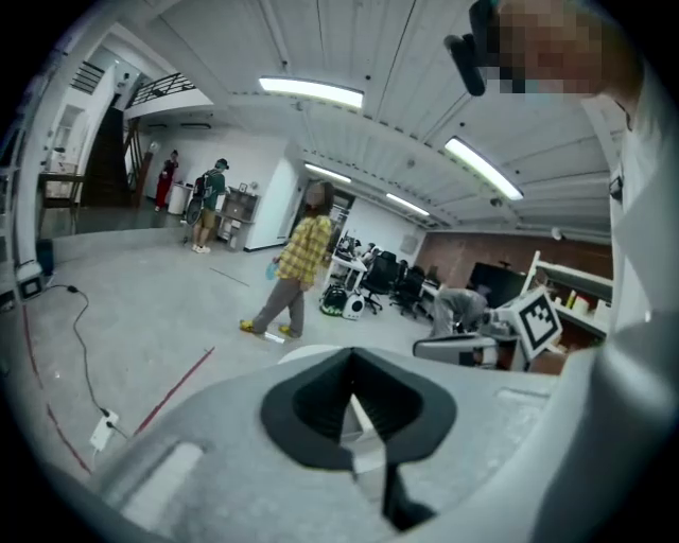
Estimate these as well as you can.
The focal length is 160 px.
Comparing pixel (472, 165) with pixel (364, 204), the object at greater depth is pixel (364, 204).
Comparing pixel (393, 339) with pixel (454, 205), the object at greater depth is pixel (454, 205).
Comparing pixel (247, 174) with pixel (258, 327), the object at greater depth is pixel (247, 174).
